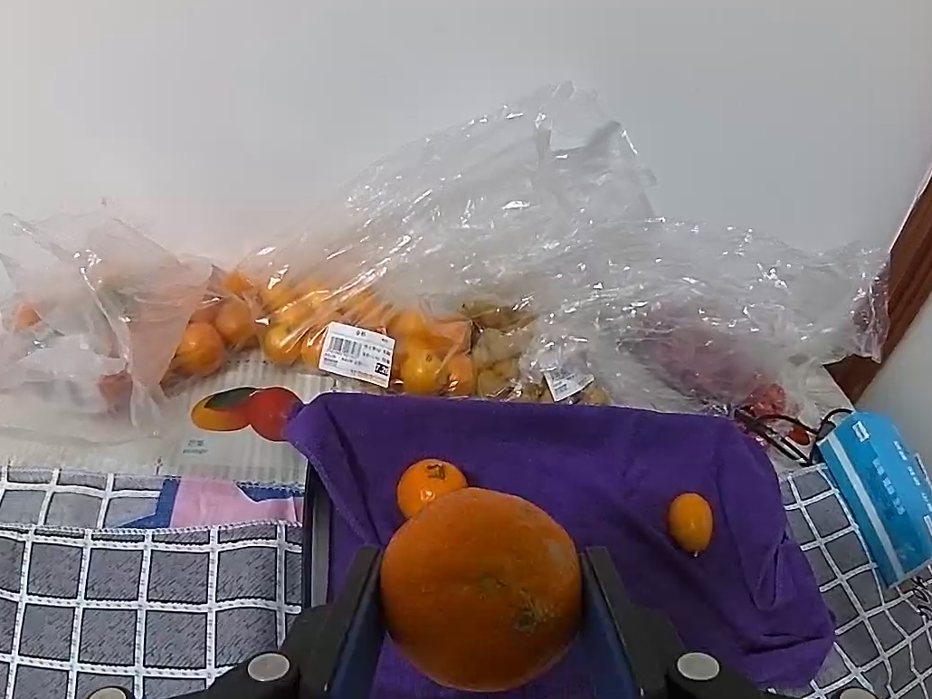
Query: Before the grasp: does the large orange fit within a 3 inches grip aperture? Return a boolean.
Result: true
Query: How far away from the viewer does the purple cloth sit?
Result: approx. 15.6 inches
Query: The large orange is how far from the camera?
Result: approx. 3.7 inches
